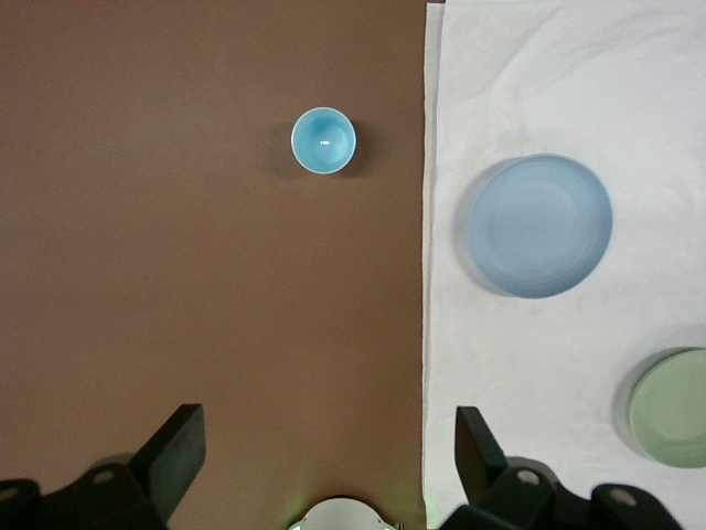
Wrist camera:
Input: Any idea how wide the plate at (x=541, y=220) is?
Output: 19.4cm.
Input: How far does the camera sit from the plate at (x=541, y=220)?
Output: 59.4cm.
